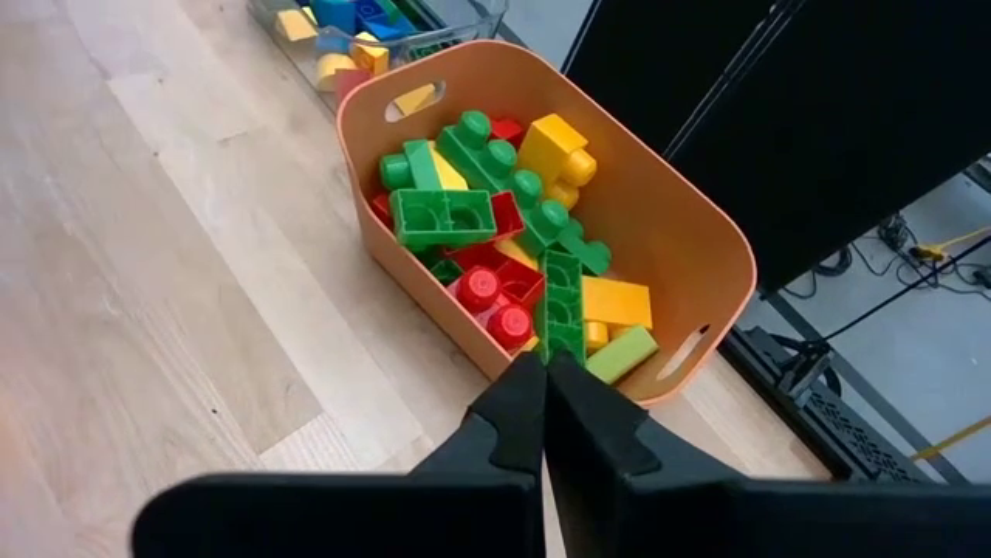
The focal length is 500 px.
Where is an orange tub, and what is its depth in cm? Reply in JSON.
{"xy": [675, 241], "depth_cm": 38.4}
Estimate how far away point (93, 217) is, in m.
0.36
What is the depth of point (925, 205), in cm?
217.0
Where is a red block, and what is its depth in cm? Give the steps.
Location: (504, 200)
Endpoints: (506, 238), (508, 192)
Size in the image = √((508 − 506)² + (238 − 192)²) = 46 px
Real size ≈ 3.4 cm
Depth = focal length × real size ÷ size in the image = 500 × 3.4 ÷ 46 = 37.0 cm
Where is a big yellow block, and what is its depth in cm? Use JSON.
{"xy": [613, 299], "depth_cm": 40.0}
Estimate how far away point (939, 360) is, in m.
1.74
